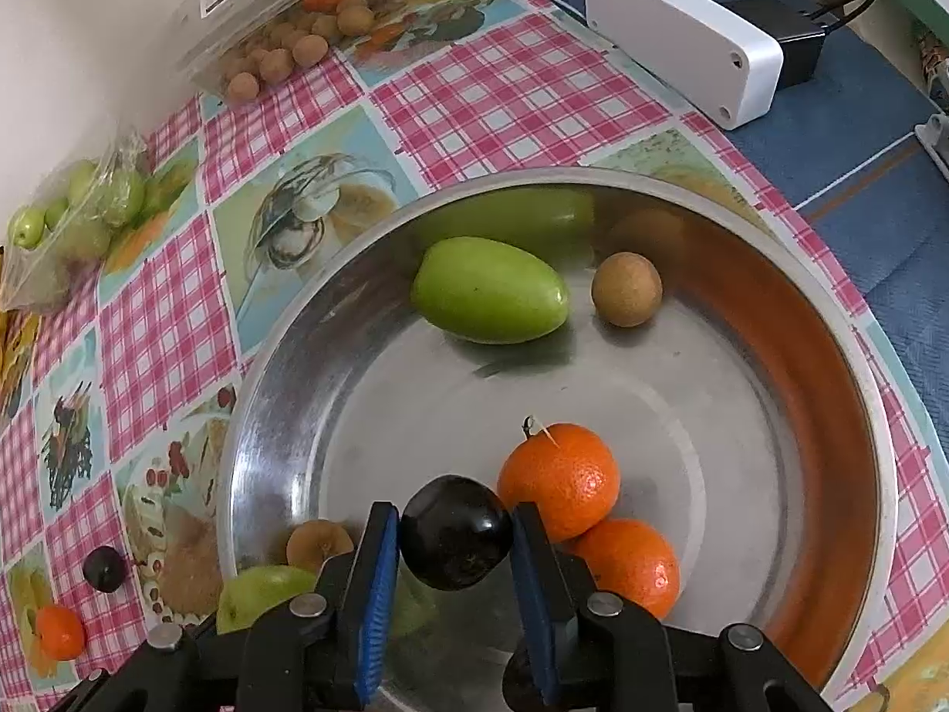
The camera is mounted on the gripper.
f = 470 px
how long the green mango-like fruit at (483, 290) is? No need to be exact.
Around 5 cm, longest side.
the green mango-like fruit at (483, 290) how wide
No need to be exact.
I'd say 3 cm.
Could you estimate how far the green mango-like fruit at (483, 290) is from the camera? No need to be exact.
Maybe 15 cm.
